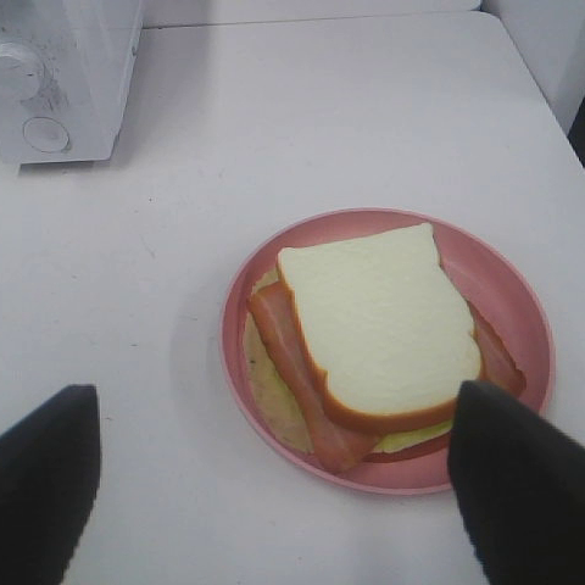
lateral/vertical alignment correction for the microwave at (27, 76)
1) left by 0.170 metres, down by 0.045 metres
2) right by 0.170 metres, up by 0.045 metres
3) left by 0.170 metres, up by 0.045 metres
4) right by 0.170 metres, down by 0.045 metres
3
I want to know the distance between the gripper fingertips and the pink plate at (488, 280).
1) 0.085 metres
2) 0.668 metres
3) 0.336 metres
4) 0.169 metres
3
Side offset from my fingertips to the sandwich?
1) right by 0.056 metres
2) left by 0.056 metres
1
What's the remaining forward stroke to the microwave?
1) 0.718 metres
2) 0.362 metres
2
